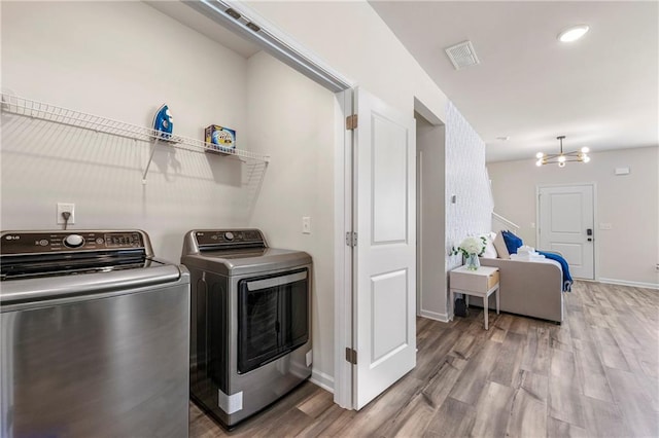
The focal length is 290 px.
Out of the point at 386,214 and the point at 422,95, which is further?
the point at 422,95

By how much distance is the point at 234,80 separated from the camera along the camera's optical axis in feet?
8.31

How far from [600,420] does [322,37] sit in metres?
2.73

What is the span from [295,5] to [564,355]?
3.35m

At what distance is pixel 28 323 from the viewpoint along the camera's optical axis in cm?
99

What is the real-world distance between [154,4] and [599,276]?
25.9 feet

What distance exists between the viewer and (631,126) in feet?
14.0

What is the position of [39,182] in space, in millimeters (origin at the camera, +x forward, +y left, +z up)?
(1572, 1553, 196)

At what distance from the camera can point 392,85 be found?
7.41 feet

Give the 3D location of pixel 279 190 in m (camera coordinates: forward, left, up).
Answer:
(2.31, 0.39, 0.22)

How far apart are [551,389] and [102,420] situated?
262cm

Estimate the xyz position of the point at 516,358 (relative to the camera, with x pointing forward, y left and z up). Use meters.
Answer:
(2.51, -1.60, -1.19)

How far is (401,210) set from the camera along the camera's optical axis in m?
2.13

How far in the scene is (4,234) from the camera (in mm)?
1326

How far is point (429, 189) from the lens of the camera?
3.46 metres

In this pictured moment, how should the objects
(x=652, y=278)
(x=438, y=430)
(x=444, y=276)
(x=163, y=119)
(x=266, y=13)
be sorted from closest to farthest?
(x=266, y=13) → (x=438, y=430) → (x=163, y=119) → (x=444, y=276) → (x=652, y=278)

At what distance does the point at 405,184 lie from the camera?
7.16ft

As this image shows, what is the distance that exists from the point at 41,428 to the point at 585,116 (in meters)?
5.67

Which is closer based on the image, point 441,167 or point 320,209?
point 320,209

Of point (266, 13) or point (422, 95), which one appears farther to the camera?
point (422, 95)

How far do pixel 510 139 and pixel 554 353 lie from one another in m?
3.71

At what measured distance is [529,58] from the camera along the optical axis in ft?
8.43

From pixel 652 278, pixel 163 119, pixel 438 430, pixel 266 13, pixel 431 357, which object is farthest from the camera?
pixel 652 278
